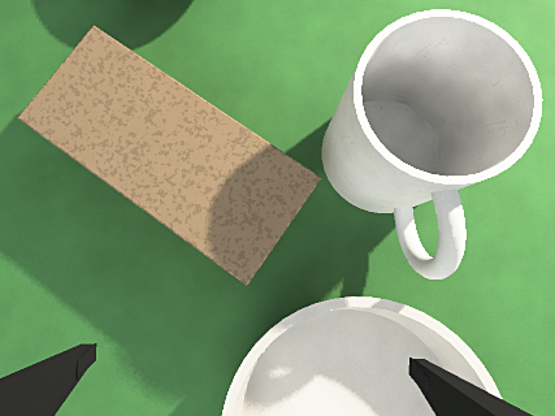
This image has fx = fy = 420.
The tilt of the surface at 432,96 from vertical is 0°.
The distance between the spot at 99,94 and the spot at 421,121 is 19 centimetres.
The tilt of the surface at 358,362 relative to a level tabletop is 0°.
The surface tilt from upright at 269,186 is 90°.
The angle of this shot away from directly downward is 8°.
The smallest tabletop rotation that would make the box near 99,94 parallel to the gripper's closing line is 33°.
